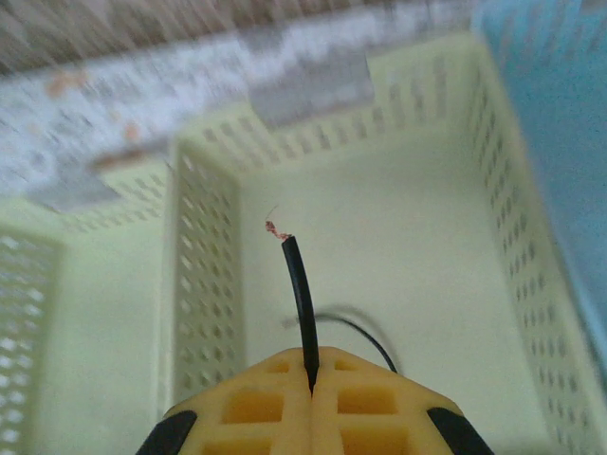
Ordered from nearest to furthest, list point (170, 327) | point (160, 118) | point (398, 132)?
point (170, 327), point (398, 132), point (160, 118)

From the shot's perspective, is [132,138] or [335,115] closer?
[335,115]

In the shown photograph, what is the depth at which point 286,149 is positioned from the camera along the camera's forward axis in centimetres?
29.3

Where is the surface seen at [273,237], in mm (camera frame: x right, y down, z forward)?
(-27, 8, 304)

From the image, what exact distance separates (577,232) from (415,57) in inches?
5.95

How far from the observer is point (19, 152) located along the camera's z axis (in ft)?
1.527

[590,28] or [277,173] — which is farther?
[277,173]

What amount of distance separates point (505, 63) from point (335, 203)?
153 mm

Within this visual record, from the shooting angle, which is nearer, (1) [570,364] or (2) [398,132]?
(1) [570,364]

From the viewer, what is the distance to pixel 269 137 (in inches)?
11.01

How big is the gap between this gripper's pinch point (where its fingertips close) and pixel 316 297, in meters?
0.185

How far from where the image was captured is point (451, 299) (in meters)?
0.246

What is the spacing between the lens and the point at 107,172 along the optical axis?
0.275 meters

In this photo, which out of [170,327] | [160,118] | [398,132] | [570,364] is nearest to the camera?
[570,364]

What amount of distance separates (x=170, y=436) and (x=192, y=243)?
20.6 centimetres

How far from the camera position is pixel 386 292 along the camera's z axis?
261mm

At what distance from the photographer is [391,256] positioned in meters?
0.268

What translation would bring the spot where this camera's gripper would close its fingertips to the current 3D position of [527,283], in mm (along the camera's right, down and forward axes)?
(116, -6, 101)

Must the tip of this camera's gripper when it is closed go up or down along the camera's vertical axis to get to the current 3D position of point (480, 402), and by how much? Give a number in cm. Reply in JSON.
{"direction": "down", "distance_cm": 7.1}

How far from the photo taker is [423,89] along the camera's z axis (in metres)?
0.244

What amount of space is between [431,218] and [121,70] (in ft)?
1.327

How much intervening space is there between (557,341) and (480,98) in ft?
0.458

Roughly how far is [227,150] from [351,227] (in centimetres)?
11.3

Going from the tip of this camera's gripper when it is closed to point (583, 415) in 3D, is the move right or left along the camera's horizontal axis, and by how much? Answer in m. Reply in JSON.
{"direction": "right", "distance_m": 0.116}

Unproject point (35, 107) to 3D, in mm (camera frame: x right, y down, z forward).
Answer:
(-357, -158, 482)

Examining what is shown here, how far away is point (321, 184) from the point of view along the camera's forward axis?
303 millimetres

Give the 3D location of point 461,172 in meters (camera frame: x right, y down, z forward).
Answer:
(0.112, -0.039, 0.267)
